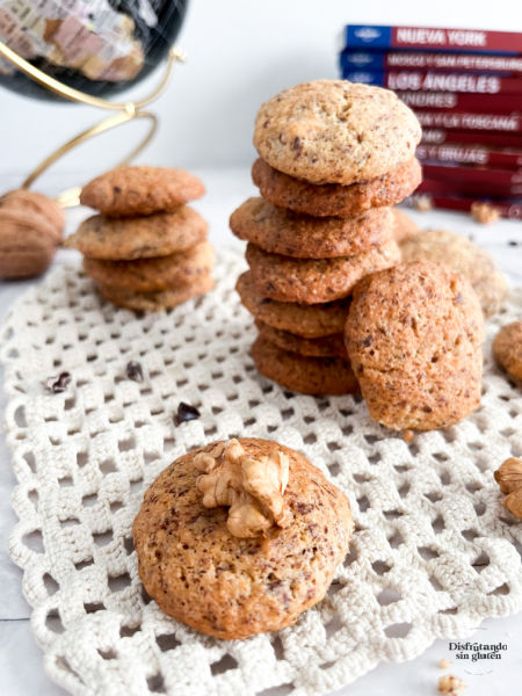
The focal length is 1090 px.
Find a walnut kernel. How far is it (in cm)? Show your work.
Pixel: (245, 487)
Endpoints: (200, 452), (285, 526)
Size in pixels = sqrt((285 - 200)^2 + (526 - 452)^2) = 113 px
Actual size: about 3.2 cm
Distance = focal length * actual size / size in pixels = 1090 * 3.2 / 113 = 30.9 cm
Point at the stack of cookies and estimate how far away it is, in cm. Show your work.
Pixel: (321, 222)
Endpoints: (287, 386), (349, 82)
Size in pixels = sqrt((349 - 287)^2 + (386 - 82)^2) = 310 px
Actual size: about 10.5 cm
Distance = focal length * actual size / size in pixels = 1090 * 10.5 / 310 = 36.9 cm
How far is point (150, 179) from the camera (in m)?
0.437
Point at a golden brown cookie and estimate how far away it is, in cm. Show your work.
Pixel: (230, 560)
Endpoints: (139, 563), (350, 514)
Size in pixels = sqrt((350 - 139)^2 + (563 - 514)^2) = 217 px
Actual size: about 6.1 cm
Distance = focal length * actual size / size in pixels = 1090 * 6.1 / 217 = 30.6 cm
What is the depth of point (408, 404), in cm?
36.5
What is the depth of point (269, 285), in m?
0.378
